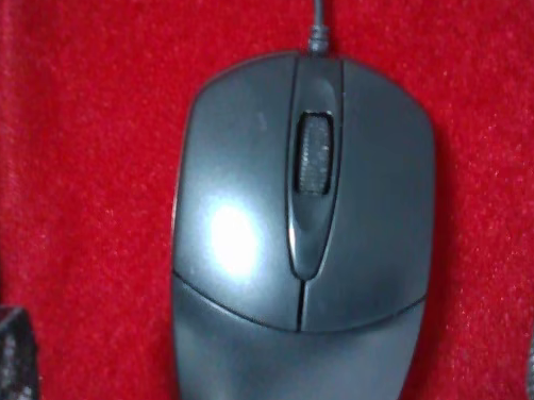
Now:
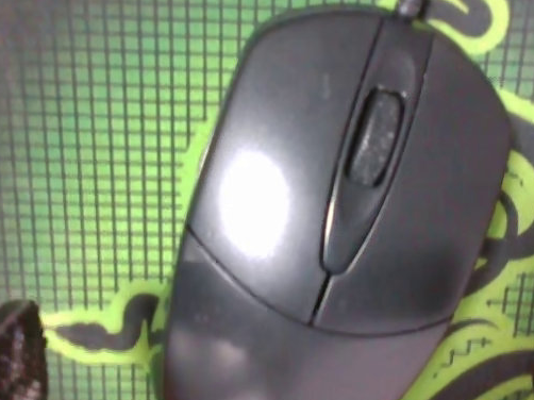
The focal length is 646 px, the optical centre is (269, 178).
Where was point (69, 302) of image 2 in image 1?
out of view
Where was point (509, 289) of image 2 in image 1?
out of view
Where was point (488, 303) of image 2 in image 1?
out of view
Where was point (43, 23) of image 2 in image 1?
out of view
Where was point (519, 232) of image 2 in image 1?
out of view
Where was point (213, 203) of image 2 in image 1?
moved
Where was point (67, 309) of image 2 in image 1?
out of view
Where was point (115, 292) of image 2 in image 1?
out of view
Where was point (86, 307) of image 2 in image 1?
out of view
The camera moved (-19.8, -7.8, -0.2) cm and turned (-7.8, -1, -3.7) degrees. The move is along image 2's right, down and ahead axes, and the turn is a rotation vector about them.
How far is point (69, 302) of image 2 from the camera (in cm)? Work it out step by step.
In image 1: out of view, so can't triangulate
Estimated depth ≈ 16.1 cm
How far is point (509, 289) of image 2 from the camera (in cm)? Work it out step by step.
In image 1: out of view, so can't triangulate
Estimated depth ≈ 15.9 cm
